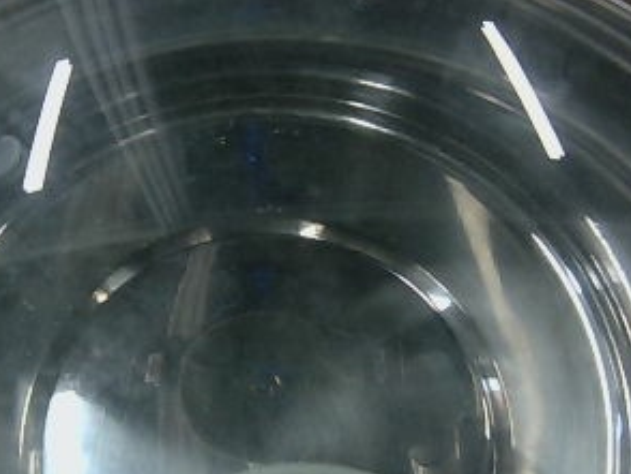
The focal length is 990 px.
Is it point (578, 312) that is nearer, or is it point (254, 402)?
point (578, 312)

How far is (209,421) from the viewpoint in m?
0.262

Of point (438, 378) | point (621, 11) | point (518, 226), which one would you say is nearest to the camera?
point (621, 11)

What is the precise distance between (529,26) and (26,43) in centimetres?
8.9

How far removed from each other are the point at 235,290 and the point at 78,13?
0.101 meters

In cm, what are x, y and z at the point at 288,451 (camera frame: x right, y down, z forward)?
(-0.7, 5.8, 26.4)

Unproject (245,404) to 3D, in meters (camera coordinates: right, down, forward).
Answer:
(-0.019, 0.045, 0.263)

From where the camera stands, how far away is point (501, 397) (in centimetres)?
25.8

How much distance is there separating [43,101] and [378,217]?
92mm

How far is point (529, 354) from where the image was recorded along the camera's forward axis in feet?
0.820

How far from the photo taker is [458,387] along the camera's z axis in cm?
26.2

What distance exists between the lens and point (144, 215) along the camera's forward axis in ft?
0.791

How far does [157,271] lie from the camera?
0.253 meters

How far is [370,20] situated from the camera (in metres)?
0.182

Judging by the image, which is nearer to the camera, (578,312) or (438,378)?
(578,312)

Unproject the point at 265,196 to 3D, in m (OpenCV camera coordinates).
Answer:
(-0.013, -0.010, 0.245)

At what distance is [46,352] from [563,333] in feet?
0.420

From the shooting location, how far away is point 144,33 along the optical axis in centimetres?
18.3

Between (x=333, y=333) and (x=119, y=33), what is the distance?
0.363 feet

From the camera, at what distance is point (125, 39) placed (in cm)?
18.3

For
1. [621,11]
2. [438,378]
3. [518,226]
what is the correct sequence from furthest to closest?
[438,378]
[518,226]
[621,11]

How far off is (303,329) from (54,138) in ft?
0.296
